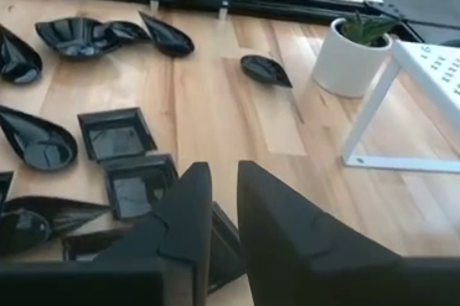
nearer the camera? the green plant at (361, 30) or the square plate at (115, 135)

square plate

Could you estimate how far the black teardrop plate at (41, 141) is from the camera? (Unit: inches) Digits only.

14.1

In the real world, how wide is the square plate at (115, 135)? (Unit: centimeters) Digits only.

6.1

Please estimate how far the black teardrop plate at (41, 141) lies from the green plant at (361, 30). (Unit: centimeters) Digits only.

38.2

